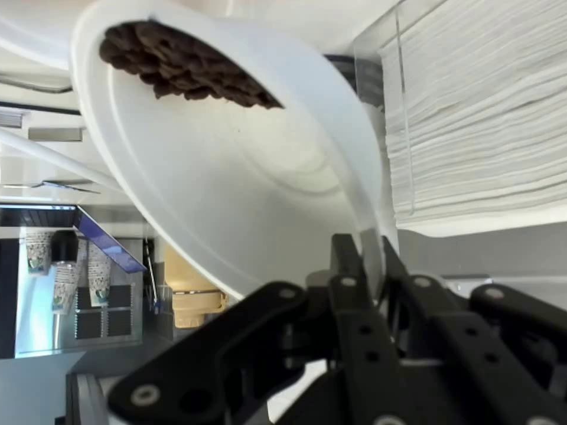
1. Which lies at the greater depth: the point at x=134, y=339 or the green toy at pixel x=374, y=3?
green toy not found
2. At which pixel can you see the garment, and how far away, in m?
not in the image
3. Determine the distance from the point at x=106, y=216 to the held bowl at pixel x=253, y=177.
1.11 meters
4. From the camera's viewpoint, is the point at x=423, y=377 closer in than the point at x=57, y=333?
yes
